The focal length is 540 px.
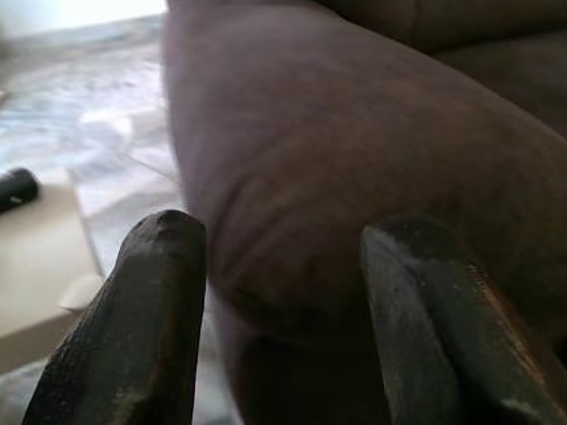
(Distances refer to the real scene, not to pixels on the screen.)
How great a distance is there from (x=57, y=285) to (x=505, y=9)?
2.446ft

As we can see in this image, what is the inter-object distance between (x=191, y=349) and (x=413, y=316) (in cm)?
3.0

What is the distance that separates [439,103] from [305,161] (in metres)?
0.091

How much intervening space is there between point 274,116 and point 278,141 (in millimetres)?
26

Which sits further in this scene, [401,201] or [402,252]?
[401,201]

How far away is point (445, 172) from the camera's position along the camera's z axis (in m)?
0.258

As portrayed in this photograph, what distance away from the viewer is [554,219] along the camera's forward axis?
26.7cm

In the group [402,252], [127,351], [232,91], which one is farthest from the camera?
[232,91]

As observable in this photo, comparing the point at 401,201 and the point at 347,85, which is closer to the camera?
the point at 401,201

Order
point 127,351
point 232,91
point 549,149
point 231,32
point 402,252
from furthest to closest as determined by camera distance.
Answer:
point 231,32 → point 232,91 → point 549,149 → point 402,252 → point 127,351

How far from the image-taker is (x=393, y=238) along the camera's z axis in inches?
3.44

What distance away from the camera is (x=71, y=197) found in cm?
70.8

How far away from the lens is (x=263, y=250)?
0.814ft

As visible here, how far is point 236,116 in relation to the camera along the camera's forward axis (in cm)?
32.0

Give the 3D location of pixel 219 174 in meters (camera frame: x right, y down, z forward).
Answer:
(-0.036, -0.021, 0.289)

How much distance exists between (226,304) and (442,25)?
0.683 metres

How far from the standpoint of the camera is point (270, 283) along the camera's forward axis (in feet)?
0.806

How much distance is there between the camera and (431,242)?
0.274 feet

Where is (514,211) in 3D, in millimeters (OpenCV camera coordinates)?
(110, -1, 260)

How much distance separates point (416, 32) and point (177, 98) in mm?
504

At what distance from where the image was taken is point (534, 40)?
807mm

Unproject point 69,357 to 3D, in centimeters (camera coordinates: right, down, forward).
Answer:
(-2.5, 1.7, 6.0)

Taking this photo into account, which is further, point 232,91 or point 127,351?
point 232,91
